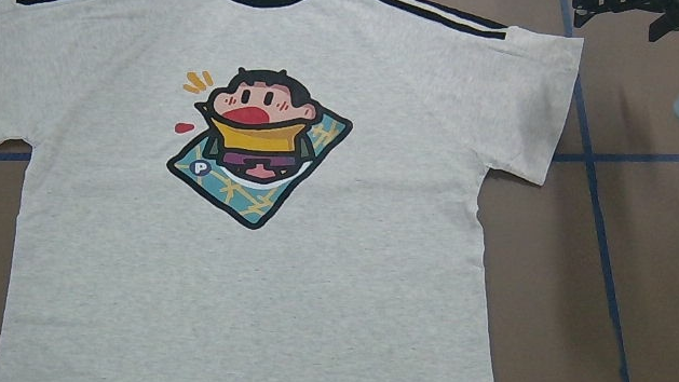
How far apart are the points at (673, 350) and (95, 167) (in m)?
0.68
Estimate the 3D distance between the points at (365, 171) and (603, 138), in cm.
29.4
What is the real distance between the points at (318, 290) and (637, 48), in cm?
52.5
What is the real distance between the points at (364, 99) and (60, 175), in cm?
37.6
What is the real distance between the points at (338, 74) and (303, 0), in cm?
11.8
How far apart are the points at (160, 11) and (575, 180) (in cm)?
55.7
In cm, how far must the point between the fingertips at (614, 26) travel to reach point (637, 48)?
10.8
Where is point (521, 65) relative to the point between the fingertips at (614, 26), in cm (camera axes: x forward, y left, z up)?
6.8, 8.5, -2.9
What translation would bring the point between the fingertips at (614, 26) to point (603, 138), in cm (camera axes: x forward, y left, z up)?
3.4, -0.2, -12.5
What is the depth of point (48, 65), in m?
0.94
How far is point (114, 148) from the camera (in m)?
0.90
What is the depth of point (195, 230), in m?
0.86
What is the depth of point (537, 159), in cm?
89.7
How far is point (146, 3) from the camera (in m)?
0.97
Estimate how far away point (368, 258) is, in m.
0.85
